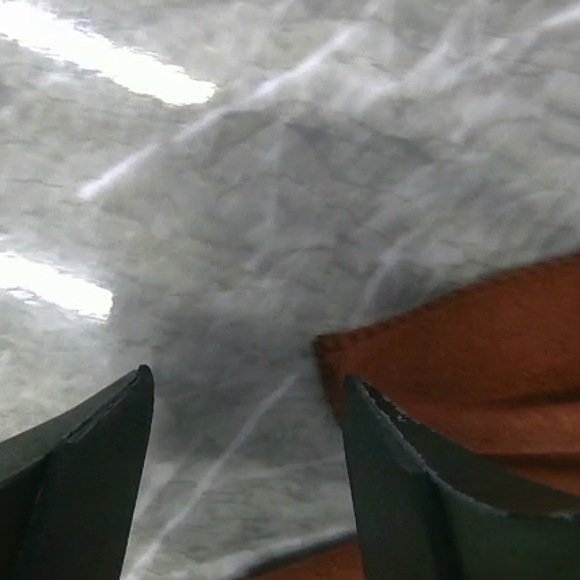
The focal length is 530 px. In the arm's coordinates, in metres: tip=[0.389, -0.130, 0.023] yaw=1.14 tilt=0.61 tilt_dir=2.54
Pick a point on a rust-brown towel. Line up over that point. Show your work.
Rust-brown towel: pixel (560, 366)
Going straight down, the gripper lands at: (243, 370)
Error right in the picture ≈ 0.095 m
Error up in the picture ≈ 0.003 m
Picture right, in the arm's axes = (cos(yaw), sin(yaw)) = (cos(1.14), sin(1.14)) = (0.418, 0.909)
Picture up, in the arm's axes = (-sin(yaw), cos(yaw)) = (-0.909, 0.418)
Move = error right × picture right + error up × picture up = 0.095 × (0.418, 0.909) + 0.003 × (-0.909, 0.418) = (0.037, 0.088) m
Goal = tip + move = (0.389, -0.130) + (0.037, 0.088) = (0.426, -0.042) m
Distance to move = √(0.037² + 0.088²) = 0.095 m
Already lined up (within 0.02 m)? 0.095 ≥ 0.02, so no
